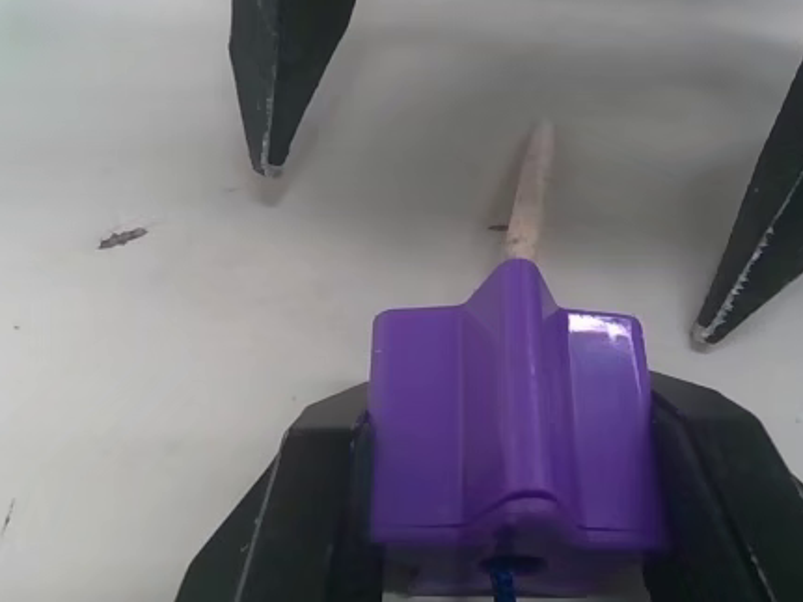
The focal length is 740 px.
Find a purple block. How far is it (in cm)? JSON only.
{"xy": [509, 399], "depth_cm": 7.3}
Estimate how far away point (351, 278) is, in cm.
11.4
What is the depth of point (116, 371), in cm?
10.5
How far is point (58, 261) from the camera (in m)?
0.115
